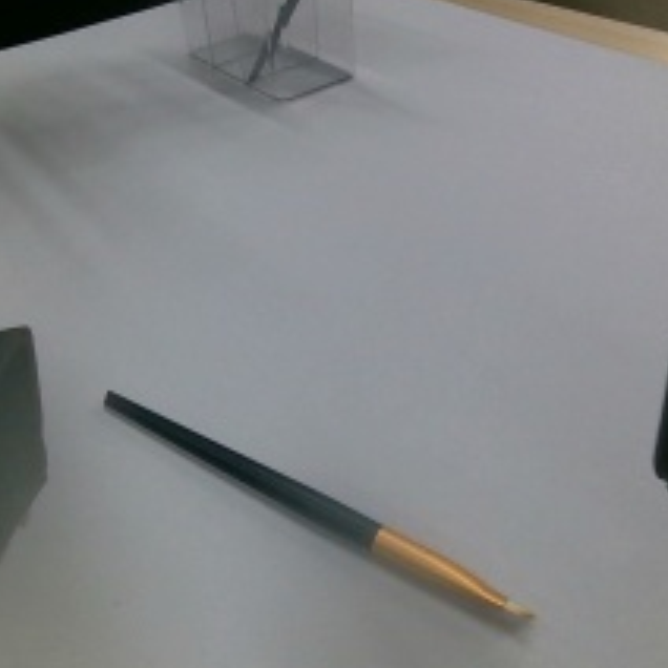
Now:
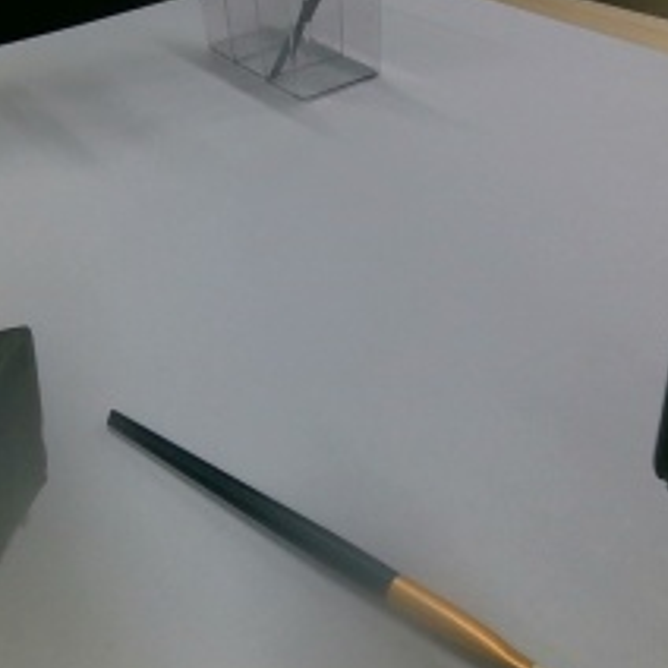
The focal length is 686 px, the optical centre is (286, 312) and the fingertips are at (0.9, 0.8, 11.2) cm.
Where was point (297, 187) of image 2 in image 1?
[278, 184]
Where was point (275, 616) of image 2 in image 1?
[270, 571]
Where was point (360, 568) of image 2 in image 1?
[348, 524]
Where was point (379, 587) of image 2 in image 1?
[365, 540]
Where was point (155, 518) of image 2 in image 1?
[154, 488]
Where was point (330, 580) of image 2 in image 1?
[321, 537]
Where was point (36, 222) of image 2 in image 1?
[26, 222]
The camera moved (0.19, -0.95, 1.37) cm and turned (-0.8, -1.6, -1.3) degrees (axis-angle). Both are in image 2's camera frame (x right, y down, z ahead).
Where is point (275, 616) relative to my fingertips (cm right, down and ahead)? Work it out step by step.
Same point in image 1: (270, 571)
Lens distortion: small
Corrected for the turn = (270, 571) rotated by (0.8, 1.6, 1.3) degrees = (283, 560)
Disparity in y = 560 - 616 = -56 px
Pixels from centre = 560 - 312 = 248 px
Depth = (focal length · move down - pixels from centre · move ahead) / disparity = (686 · (-0.95) - 248 · 1.37) / (-56) = (-651.7 - 339.76) / (-56) = -991.46 / (-56) = 17.7 cm
Right of the camera = (x - centre x) · depth / focal length = (275 - 286) · 17.7 / 686 = -0.3 cm
Down from the camera = (y - centre y) · depth / focal length = (616 - 312) · 17.7 / 686 = 7.8 cm
Offset = (right, down, depth) - fingertips = (-0.3, 7.8, 17.7) - (0.9, 0.8, 11.2) = (-1.2, 7.0, 6.5) cm
Is that point where the fingertips would close? no
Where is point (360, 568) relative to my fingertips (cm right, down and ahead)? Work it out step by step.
Same point in image 1: (348, 524)
Lens distortion: small
Corrected for the turn = (348, 524) rotated by (0.8, 1.6, 1.3) degrees = (362, 516)
Disparity in y = 516 - 568 = -52 px
Pixels from centre = 516 - 312 = 204 px
Depth = (focal length · move down - pixels from centre · move ahead) / disparity = (686 · (-0.95) - 204 · 1.37) / (-52) = (-651.7 - 279.48) / (-52) = -931.18 / (-52) = 17.9 cm
Right of the camera = (x - centre x) · depth / focal length = (360 - 286) · 17.9 / 686 = 1.9 cm
Down from the camera = (y - centre y) · depth / focal length = (568 - 312) · 17.9 / 686 = 6.7 cm
Offset = (right, down, depth) - fingertips = (1.9, 6.7, 17.9) - (0.9, 0.8, 11.2) = (1.0, 5.9, 6.7) cm
Is that point where the fingertips would close? no
